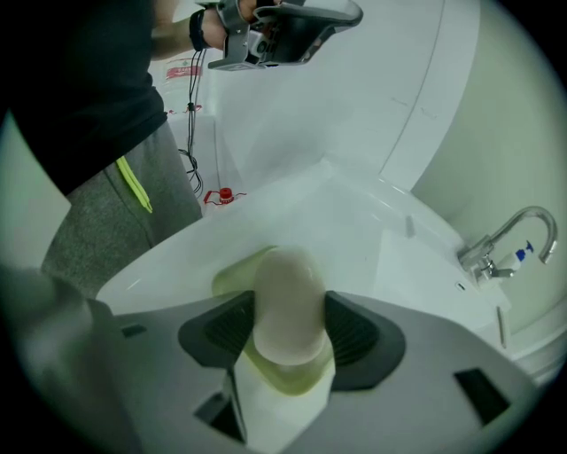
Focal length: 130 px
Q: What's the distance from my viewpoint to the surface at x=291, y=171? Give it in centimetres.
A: Around 48.5 centimetres.
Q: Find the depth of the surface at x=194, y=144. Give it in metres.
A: Around 0.631 metres.
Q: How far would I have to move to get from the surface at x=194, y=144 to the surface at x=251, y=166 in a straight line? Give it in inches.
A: Around 16.6 inches.
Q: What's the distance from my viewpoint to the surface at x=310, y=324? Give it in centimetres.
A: Around 8.8 centimetres.
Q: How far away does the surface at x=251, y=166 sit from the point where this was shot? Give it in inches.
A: Around 24.0 inches.
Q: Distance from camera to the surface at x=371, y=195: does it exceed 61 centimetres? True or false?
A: False.
